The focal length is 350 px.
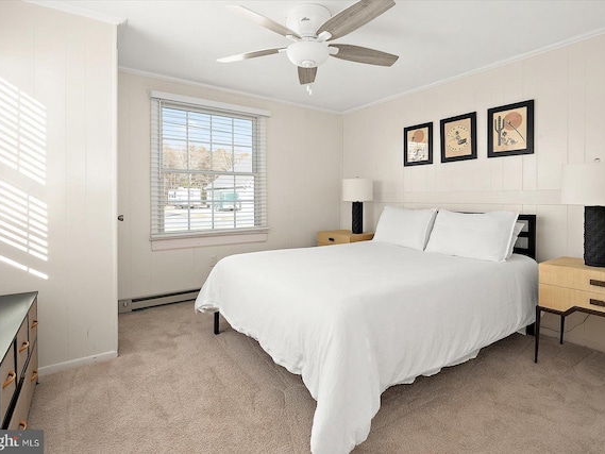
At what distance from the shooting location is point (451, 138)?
376 cm

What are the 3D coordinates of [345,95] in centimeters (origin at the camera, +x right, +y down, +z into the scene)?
(55, -169, 442)

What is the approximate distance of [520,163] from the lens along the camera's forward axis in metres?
3.21

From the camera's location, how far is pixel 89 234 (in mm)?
2553

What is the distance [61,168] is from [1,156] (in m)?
0.31

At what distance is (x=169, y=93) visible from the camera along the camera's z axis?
388 centimetres

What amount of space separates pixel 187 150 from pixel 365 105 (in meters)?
2.49

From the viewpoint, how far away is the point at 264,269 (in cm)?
253

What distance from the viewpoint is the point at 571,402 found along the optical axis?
200 cm

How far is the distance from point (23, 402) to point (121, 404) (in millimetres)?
467

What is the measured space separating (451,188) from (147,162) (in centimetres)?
335

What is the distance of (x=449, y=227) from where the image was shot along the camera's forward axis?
3.20m

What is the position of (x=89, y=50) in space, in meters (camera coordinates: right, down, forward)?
(-1.52, -1.26, 2.51)

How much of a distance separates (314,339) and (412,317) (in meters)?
0.58

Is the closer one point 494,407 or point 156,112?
point 494,407

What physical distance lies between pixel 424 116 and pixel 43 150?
3682 mm

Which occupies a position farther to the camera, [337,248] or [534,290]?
[337,248]

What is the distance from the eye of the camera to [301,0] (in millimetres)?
2347

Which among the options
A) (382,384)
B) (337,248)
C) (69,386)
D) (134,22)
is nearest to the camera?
(382,384)

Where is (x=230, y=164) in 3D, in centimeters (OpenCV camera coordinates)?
(-90, -78, 435)

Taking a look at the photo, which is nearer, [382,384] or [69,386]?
[382,384]

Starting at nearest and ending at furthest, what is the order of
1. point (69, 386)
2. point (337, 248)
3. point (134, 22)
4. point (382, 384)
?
point (382, 384)
point (69, 386)
point (134, 22)
point (337, 248)

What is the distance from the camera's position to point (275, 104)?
466cm
